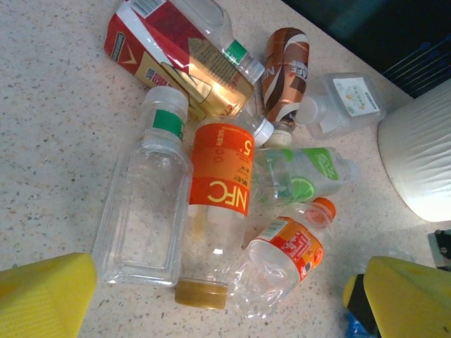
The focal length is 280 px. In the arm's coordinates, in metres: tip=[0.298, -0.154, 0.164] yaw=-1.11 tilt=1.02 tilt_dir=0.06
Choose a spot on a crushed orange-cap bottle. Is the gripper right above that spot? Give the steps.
Crushed orange-cap bottle: at (282, 261)
Spot straight below the gripper: (144, 279)
Error right in the image: about 0.111 m
Error up in the image: about 0.017 m
Image right, in the arm's axes = (cos(yaw), sin(yaw)) = (cos(-1.11), sin(-1.11)) = (0.445, -0.896)
Image up, in the arm's axes = (-sin(yaw), cos(yaw)) = (0.896, 0.445)
Move = error right * image right + error up * image up = 0.111 * (0.445, -0.896) + 0.017 * (0.896, 0.445) = (0.065, -0.092) m
New position = tip + move = (0.298, -0.154) + (0.065, -0.092) = (0.363, -0.246) m
Length of the move = sqrt(0.065^2 + (-0.092)^2) = 0.113 m
Lined up (within 0.02 m)? 0.113 >= 0.02, so no
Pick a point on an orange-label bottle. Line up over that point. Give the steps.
Orange-label bottle: at (220, 191)
Spot straight below the gripper: (144, 279)
Error right in the image: about 0.051 m
Error up in the image: about 0.067 m
Image right, in the arm's axes = (cos(yaw), sin(yaw)) = (cos(-1.11), sin(-1.11)) = (0.445, -0.896)
Image up, in the arm's axes = (-sin(yaw), cos(yaw)) = (0.896, 0.445)
Move = error right * image right + error up * image up = 0.051 * (0.445, -0.896) + 0.067 * (0.896, 0.445) = (0.083, -0.016) m
New position = tip + move = (0.298, -0.154) + (0.083, -0.016) = (0.381, -0.170) m
Length of the move = sqrt(0.083^2 + (-0.016)^2) = 0.085 m
Lined up to begin with (within 0.02 m)? 0.085 >= 0.02, so no
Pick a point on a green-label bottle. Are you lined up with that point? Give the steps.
Green-label bottle: at (303, 177)
Spot straight below the gripper: (144, 279)
Error right in the image: about 0.143 m
Error up in the image: about 0.100 m
Image right, in the arm's axes = (cos(yaw), sin(yaw)) = (cos(-1.11), sin(-1.11)) = (0.445, -0.896)
Image up, in the arm's axes = (-sin(yaw), cos(yaw)) = (0.896, 0.445)
Move = error right * image right + error up * image up = 0.143 * (0.445, -0.896) + 0.100 * (0.896, 0.445) = (0.153, -0.084) m
New position = tip + move = (0.298, -0.154) + (0.153, -0.084) = (0.451, -0.238) m
Length of the move = sqrt(0.153^2 + (-0.084)^2) = 0.175 m
Lined up (within 0.02 m)? 0.175 >= 0.02, so no
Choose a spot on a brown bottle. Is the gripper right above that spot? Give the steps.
Brown bottle: at (285, 70)
Spot straight below the gripper: (144, 279)
Error right in the image: about 0.141 m
Error up in the image: about 0.241 m
Image right, in the arm's axes = (cos(yaw), sin(yaw)) = (cos(-1.11), sin(-1.11)) = (0.445, -0.896)
Image up, in the arm's axes = (-sin(yaw), cos(yaw)) = (0.896, 0.445)
Move = error right * image right + error up * image up = 0.141 * (0.445, -0.896) + 0.241 * (0.896, 0.445) = (0.279, -0.019) m
New position = tip + move = (0.298, -0.154) + (0.279, -0.019) = (0.577, -0.173) m
Length of the move = sqrt(0.279^2 + (-0.019)^2) = 0.280 m
Lined up (within 0.02 m)? 0.280 >= 0.02, so no
